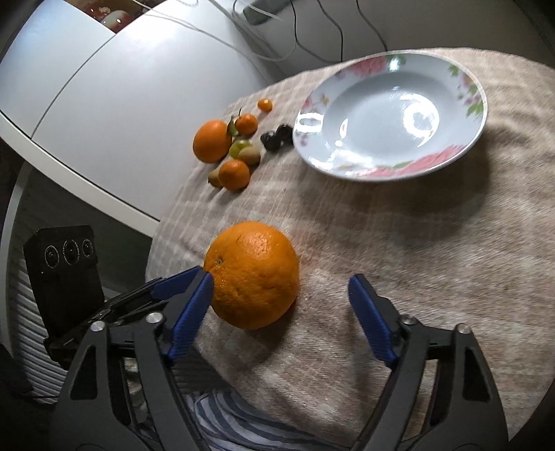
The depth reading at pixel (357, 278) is 11 cm.
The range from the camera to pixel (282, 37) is 48 cm.
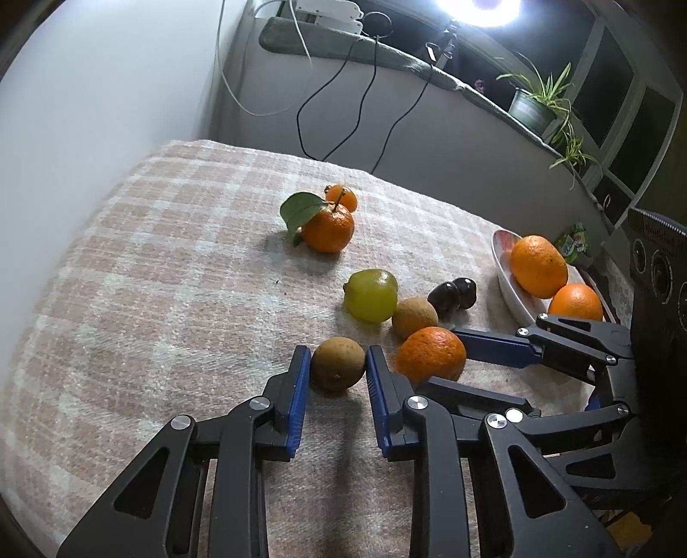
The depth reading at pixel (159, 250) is 14 cm.
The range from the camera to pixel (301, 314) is 15 cm.
